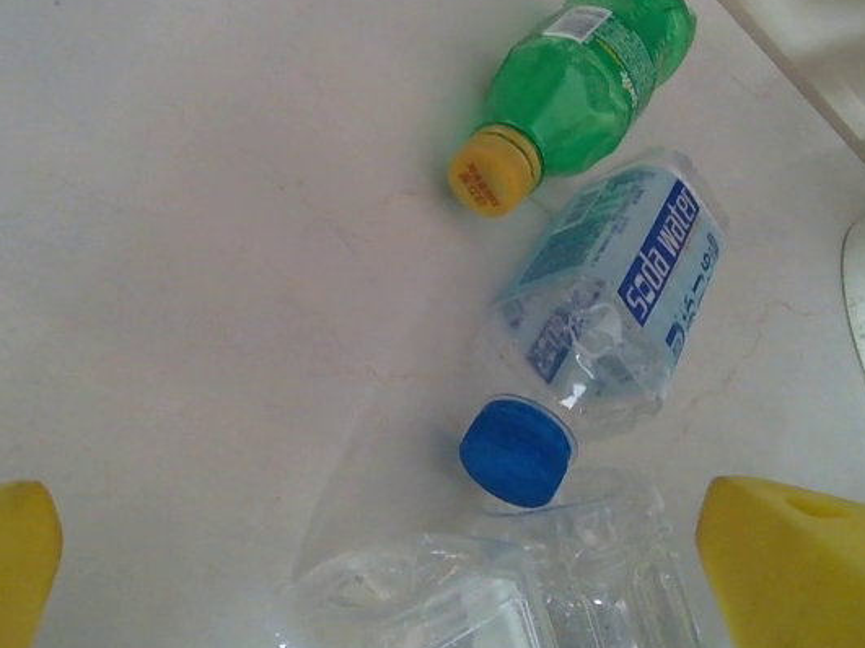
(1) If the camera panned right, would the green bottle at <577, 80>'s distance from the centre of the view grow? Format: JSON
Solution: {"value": "no"}
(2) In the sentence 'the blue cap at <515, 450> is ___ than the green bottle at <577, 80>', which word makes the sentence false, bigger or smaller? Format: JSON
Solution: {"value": "bigger"}
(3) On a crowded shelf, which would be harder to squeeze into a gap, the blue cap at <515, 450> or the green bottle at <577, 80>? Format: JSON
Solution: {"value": "the green bottle"}
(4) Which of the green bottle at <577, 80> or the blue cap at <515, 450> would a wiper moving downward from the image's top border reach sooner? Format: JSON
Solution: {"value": "the green bottle"}
